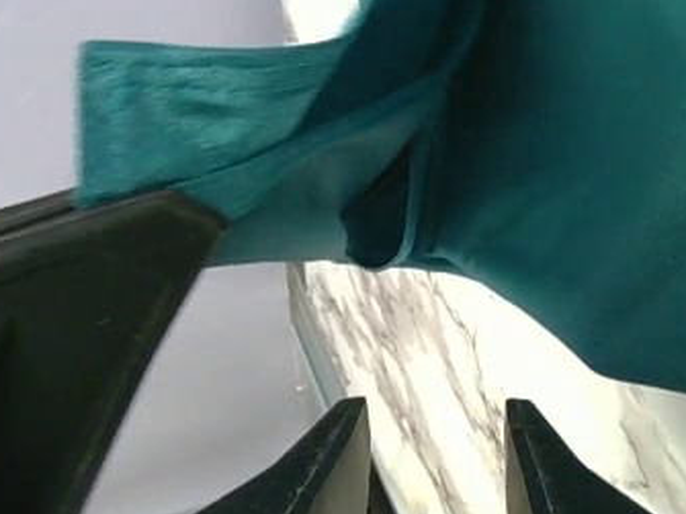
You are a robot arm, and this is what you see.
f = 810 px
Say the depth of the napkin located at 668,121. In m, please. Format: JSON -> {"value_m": 0.153}
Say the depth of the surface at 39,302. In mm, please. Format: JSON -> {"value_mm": 137}
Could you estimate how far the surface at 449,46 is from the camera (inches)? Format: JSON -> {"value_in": 8.3}
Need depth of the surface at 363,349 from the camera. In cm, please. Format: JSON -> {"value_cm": 48.7}
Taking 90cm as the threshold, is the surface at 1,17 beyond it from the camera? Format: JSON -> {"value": false}
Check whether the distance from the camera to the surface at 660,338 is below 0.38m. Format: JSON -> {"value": true}
